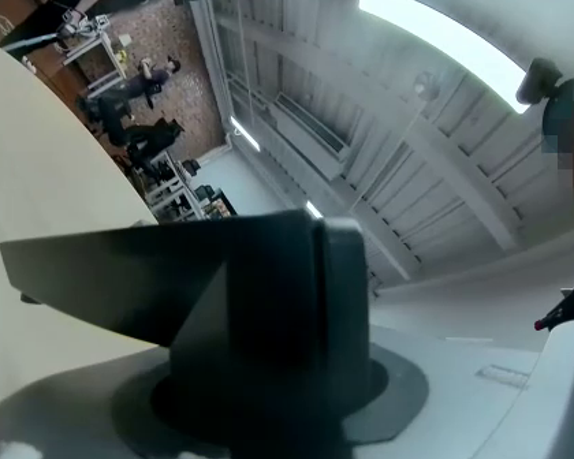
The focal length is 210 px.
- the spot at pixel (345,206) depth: 3.24 m.
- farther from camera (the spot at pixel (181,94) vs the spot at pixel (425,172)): The spot at pixel (181,94).
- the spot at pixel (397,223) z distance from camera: 2.83 m.
